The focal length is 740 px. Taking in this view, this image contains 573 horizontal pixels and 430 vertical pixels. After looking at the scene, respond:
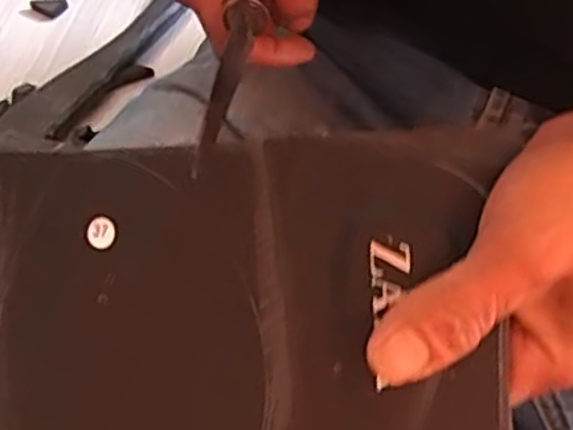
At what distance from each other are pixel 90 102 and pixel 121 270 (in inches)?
12.25

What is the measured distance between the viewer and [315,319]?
9.98 inches

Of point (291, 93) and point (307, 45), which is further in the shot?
point (291, 93)

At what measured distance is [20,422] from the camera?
0.272 metres

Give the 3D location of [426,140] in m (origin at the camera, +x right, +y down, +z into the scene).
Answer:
(0.047, -0.025, 0.248)

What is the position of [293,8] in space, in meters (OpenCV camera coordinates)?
(0.003, -0.094, 0.327)

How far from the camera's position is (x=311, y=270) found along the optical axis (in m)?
0.253

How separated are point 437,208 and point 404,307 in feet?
0.114

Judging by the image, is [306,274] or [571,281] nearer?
[571,281]

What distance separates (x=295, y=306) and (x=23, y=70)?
1.347ft

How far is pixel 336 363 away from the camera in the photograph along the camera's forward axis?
9.90 inches

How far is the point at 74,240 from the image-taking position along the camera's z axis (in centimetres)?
27.4

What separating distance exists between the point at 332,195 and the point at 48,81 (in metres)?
0.392

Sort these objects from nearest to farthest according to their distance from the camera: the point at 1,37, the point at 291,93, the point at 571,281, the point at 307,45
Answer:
the point at 571,281 < the point at 307,45 < the point at 291,93 < the point at 1,37

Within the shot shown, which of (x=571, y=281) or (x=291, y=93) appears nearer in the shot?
(x=571, y=281)

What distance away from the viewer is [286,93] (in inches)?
15.16

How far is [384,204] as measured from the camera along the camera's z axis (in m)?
0.248

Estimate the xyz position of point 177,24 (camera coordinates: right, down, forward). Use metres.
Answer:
(-0.089, -0.156, 0.592)

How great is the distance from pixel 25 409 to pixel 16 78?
1.210ft

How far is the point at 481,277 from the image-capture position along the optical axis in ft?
0.745

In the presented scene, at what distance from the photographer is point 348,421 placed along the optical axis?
249 millimetres

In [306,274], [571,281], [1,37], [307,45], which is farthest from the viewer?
[1,37]

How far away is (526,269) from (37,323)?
17.0 centimetres
